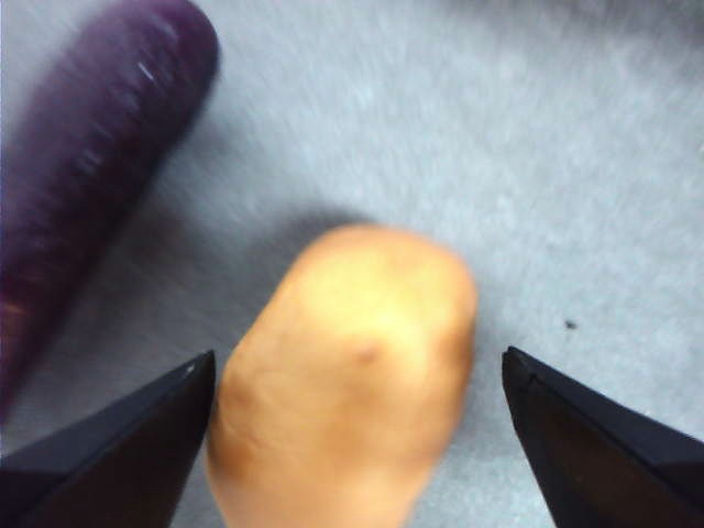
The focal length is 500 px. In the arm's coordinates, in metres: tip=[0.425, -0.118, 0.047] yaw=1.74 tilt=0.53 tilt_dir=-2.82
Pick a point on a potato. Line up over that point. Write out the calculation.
Potato: pixel (347, 364)
Spot straight below the gripper: (359, 365)
Offset right in the picture ≈ 0.000 m
Offset up in the picture ≈ 0.001 m
Picture right, in the arm's axes = (cos(yaw), sin(yaw)) = (cos(1.74), sin(1.74)) = (-0.168, 0.986)
Picture up, in the arm's axes = (-sin(yaw), cos(yaw)) = (-0.986, -0.168)
Move = offset right × picture right + offset up × picture up = 0.000 × (-0.168, 0.986) + 0.001 × (-0.986, -0.168) = (-0.001, 0.000) m
Goal = tip + move = (0.425, -0.118) + (-0.001, 0.000) = (0.424, -0.118) m
Length of the move = √((-0.001)² + 0.000²) = 0.001 m
Lined up before the move (within 0.02 m)? 0.001 < 0.02, so yes
